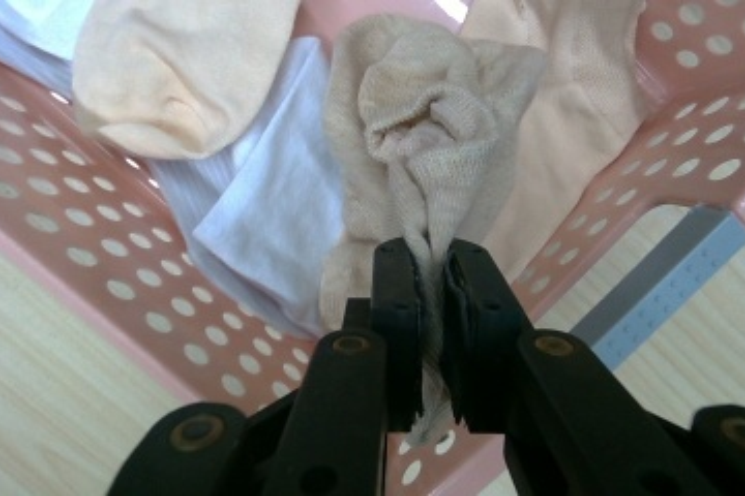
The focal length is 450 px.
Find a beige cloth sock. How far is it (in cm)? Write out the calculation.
Pixel: (176, 58)
Endpoints: (73, 79), (272, 79)
Size in pixels = 272 - 73 = 199 px
True size: about 7.9 cm
Distance from the camera = focal length * true size / size in pixels = 450 * 7.9 / 199 = 17.9 cm
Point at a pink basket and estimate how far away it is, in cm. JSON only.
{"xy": [58, 199], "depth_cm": 14.9}
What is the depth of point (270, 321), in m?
0.188
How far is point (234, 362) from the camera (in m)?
0.151
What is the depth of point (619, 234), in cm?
15.8
